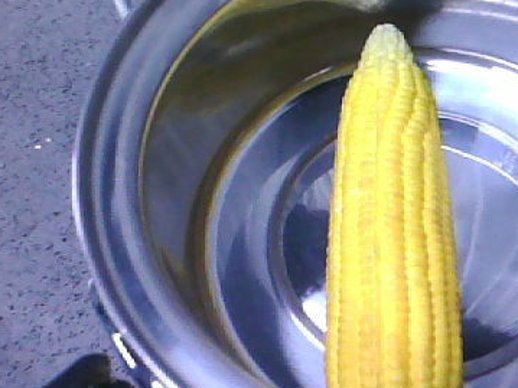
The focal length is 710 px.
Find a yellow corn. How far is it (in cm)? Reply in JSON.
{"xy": [394, 348], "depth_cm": 21.7}
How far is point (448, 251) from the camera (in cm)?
25.3
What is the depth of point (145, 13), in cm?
26.1
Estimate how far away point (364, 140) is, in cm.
28.4
